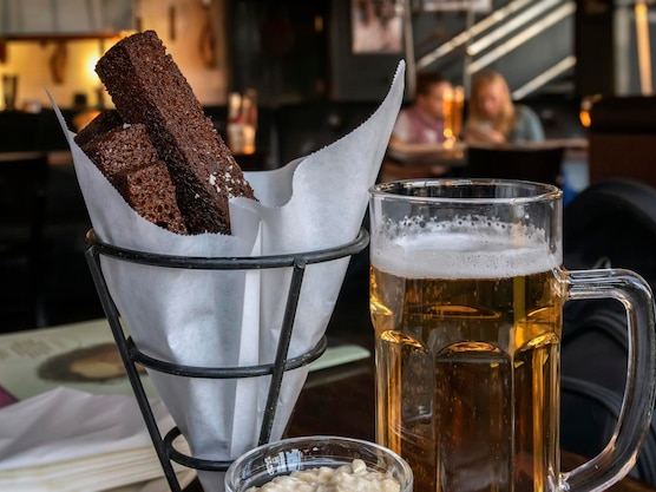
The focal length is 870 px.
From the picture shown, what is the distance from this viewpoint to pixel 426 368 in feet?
1.87

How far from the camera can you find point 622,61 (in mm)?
8289

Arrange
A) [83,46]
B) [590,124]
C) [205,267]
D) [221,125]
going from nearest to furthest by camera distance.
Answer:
[205,267], [590,124], [221,125], [83,46]

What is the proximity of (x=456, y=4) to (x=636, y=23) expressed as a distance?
1.77 m

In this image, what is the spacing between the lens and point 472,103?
17.7 ft

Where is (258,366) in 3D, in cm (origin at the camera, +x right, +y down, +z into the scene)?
(-4, 7, 53)

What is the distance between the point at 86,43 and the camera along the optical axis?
26.4 ft

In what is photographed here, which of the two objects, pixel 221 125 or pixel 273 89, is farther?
pixel 273 89

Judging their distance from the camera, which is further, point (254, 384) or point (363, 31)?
point (363, 31)

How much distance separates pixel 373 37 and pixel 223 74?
1.61 m

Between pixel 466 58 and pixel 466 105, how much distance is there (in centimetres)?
331

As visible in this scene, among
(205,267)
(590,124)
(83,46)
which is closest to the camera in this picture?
(205,267)

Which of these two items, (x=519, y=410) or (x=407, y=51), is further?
(x=407, y=51)

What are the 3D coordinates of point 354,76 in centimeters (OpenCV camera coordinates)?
(28, -176, 903)

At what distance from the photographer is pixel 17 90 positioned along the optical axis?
7644 mm

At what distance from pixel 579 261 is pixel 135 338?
0.83 m

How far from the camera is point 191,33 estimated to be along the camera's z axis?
8655 millimetres

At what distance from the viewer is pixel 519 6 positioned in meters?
9.39

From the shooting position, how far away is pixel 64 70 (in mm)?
7979

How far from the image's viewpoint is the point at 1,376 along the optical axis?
0.93m

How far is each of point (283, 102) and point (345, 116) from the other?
3.80 metres

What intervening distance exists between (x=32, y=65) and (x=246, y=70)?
6.83 feet

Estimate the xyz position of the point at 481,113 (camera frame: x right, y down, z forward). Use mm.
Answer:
(937, -804, 5312)
